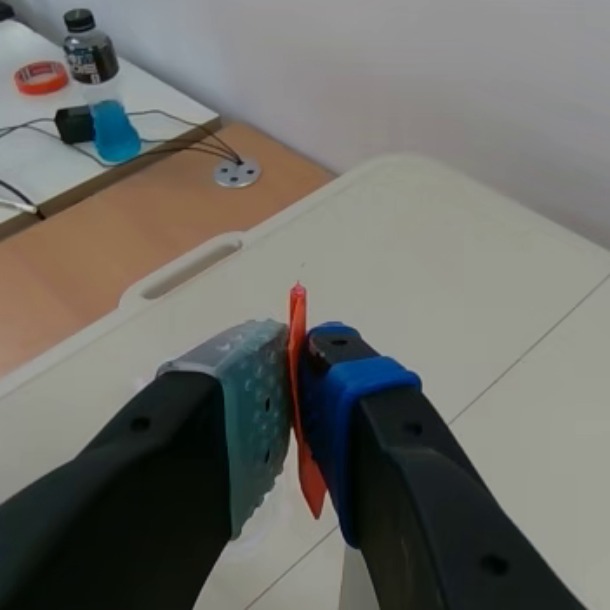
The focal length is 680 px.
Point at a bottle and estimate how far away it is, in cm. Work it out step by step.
Pixel: (92, 58)
Endpoints: (75, 9), (126, 160)
Apparent span = √((126 − 75)² + (160 − 9)²) = 159 px
Real span ≈ 22.6 cm
Depth = focal length × real span / apparent span = 680 × 22.6 / 159 = 96.7 cm
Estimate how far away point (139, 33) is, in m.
1.223
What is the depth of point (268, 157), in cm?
108.8
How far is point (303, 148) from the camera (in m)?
1.073
